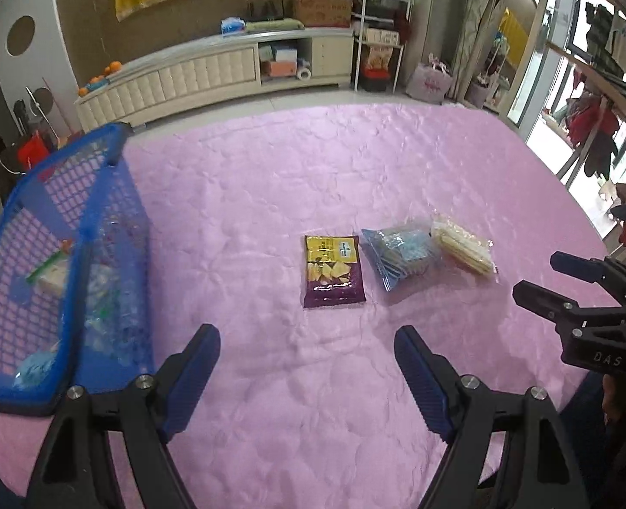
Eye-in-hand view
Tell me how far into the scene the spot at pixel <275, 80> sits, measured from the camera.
It's 1.277 m away.
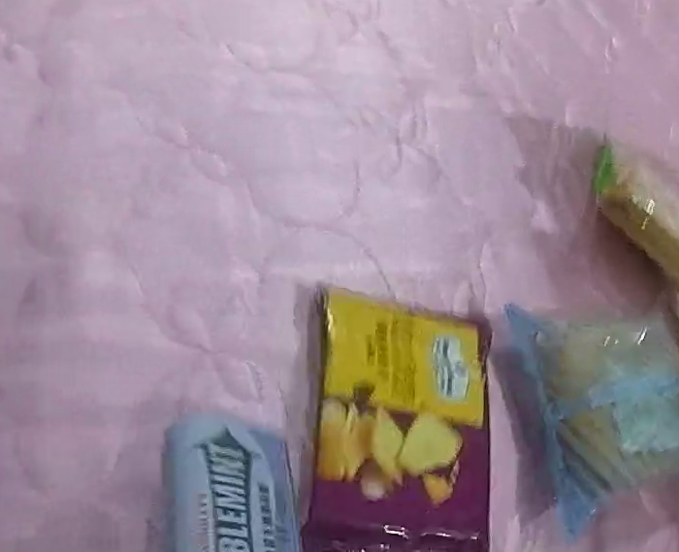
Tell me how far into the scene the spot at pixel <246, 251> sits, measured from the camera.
It's 0.169 m away.
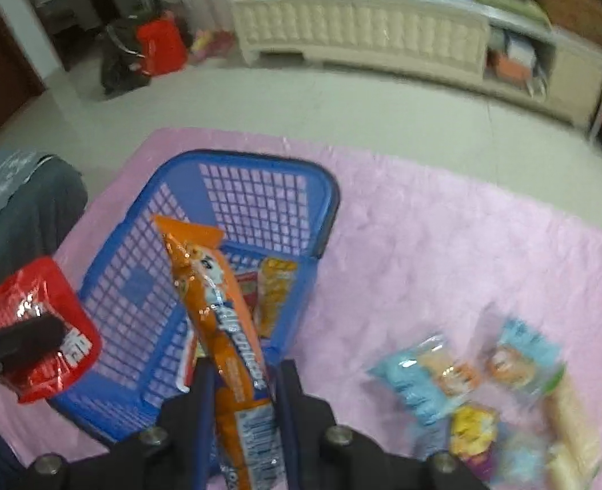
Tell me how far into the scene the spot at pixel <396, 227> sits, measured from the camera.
It's 0.380 m away.
